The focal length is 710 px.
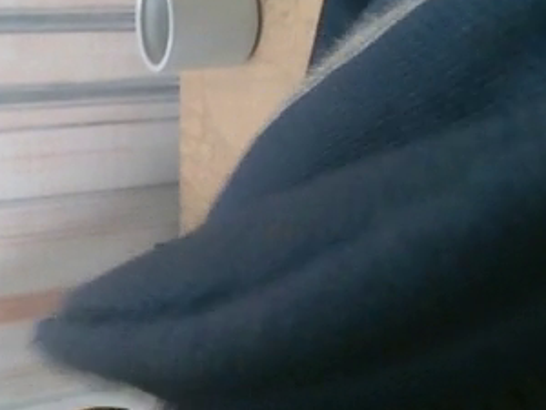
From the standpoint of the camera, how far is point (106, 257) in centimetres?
77.4

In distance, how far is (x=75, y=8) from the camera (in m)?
0.67

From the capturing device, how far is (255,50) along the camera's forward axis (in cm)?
54.0

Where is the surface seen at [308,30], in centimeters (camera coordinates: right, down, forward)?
(2.3, -11.6, 47.5)

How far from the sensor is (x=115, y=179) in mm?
750

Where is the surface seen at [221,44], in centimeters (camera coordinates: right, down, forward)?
(-3.9, -11.7, 51.7)

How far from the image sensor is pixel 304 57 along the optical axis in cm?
48.3

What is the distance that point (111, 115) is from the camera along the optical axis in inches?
28.58

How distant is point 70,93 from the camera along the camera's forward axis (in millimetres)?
697

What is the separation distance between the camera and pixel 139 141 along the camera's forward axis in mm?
750

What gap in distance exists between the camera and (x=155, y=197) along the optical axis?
0.78 m

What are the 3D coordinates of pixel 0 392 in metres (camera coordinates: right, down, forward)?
(-0.301, 0.208, 0.763)
